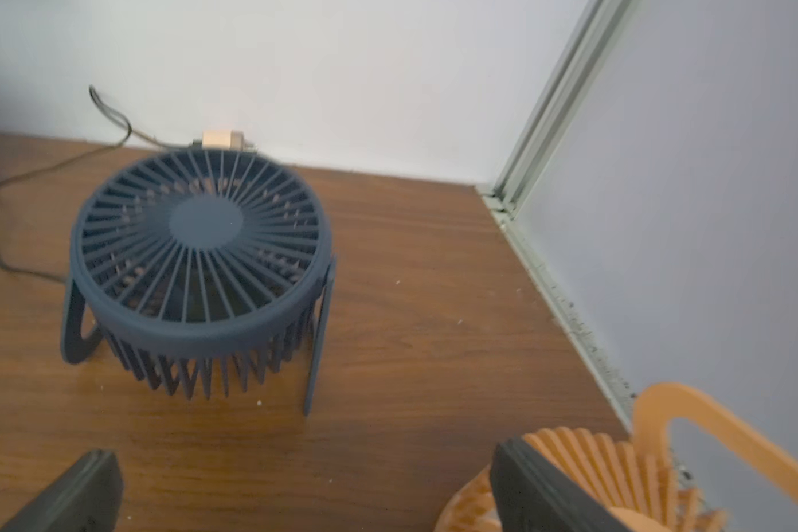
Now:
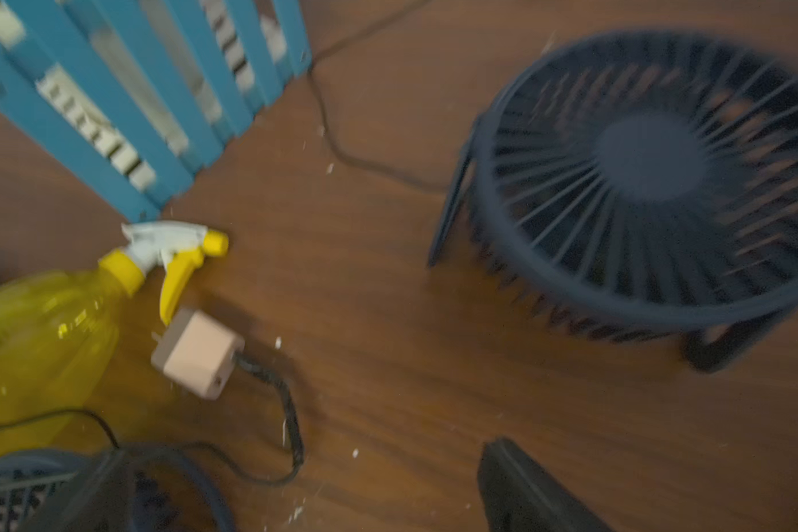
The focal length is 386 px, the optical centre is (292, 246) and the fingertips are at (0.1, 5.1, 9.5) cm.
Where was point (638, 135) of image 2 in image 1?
[201, 212]
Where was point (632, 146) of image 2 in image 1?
[195, 219]
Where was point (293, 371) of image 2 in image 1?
out of view
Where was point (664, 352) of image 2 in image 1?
[285, 410]
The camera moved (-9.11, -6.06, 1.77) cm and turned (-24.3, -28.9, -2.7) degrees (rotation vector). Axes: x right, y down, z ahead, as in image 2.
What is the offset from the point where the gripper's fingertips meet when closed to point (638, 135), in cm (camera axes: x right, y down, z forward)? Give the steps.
Match in image 1: (201, 212)
Lens distortion: small
Corrected for the turn = (201, 212) rotated by (24.3, 28.9, 2.7) degrees = (411, 24)
Parallax in x = 411 − 638 = -227 px
Pixels from centre = 411 − 292 = 119 px
Depth = (focal length × move right − pixels from centre × move ahead) / parallax = (386 × (-9.11) − 119 × 1.77) / (-227) = (-3516.46 − 210.63) / (-227) = -3727.09 / (-227) = 16.4 cm
Right of the camera ≈ 14.7 cm
Down from the camera ≈ -4.4 cm
From the fingertips = (right, down, depth) − fingertips = (14.7, -4.4, 16.4) − (0.1, 5.1, 9.5) = (14.6, -9.5, 6.9) cm
Would closing now pinch that exact spot? no
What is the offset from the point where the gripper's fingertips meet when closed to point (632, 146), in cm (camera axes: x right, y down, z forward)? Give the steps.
Match in image 1: (195, 219)
Lens distortion: small
Corrected for the turn = (195, 219) rotated by (24.3, 28.9, 2.7) degrees = (404, 33)
Parallax in x = 404 − 632 = -228 px
Pixels from centre = 404 − 292 = 112 px
Depth = (focal length × move right − pixels from centre × move ahead) / parallax = (386 × (-9.11) − 112 × 1.77) / (-228) = (-3516.46 − 198.24) / (-228) = -3714.7 / (-228) = 16.3 cm
Right of the camera ≈ 14.3 cm
Down from the camera ≈ -4.0 cm
From the fingertips = (right, down, depth) − fingertips = (14.3, -4.0, 16.3) − (0.1, 5.1, 9.5) = (14.2, -9.1, 6.8) cm
Would closing now pinch that exact spot? no
